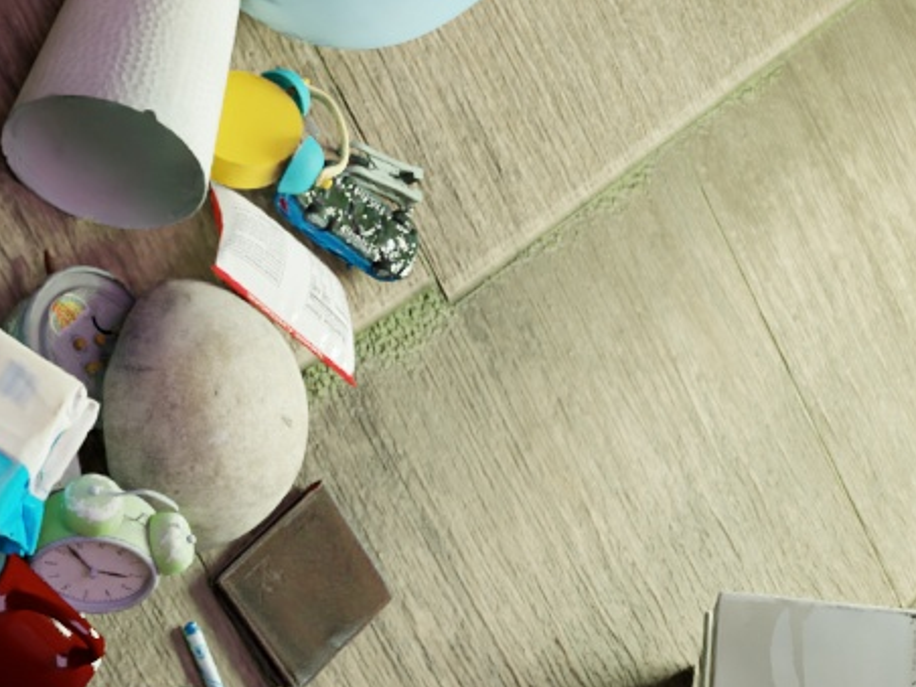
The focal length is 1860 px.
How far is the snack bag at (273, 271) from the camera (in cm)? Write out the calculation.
Endpoints: (213, 184), (354, 383)
Real size ≈ 16.6 cm
Size in the image = √((354 − 213)² + (383 − 184)²) = 244 px
Depth = focal length × real size / size in the image = 1860 × 16.6 / 244 = 126.5 cm
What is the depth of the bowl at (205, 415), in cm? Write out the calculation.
Endpoints: (205, 282), (205, 554)
Real size ≈ 17.3 cm
Size in the image = 554 − 282 = 272 px
Depth = focal length × real size / size in the image = 1860 × 17.3 / 272 = 118.3 cm
